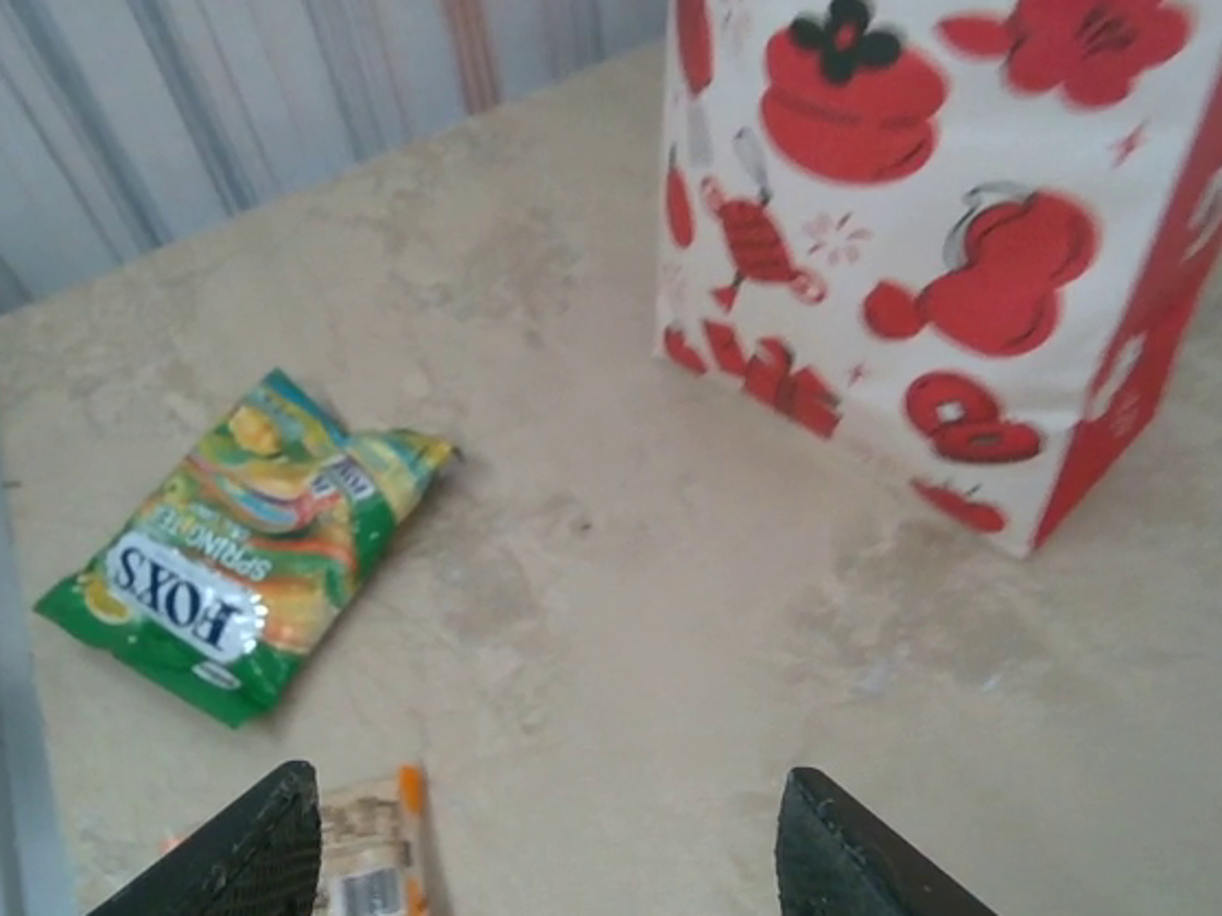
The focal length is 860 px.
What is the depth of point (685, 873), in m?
0.295
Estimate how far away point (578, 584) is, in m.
0.378
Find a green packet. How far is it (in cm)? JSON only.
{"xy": [245, 549], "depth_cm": 37.7}
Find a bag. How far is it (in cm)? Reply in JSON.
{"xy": [965, 243], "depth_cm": 26.6}
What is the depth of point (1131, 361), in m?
0.305
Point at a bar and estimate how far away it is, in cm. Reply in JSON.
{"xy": [363, 886], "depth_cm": 29.3}
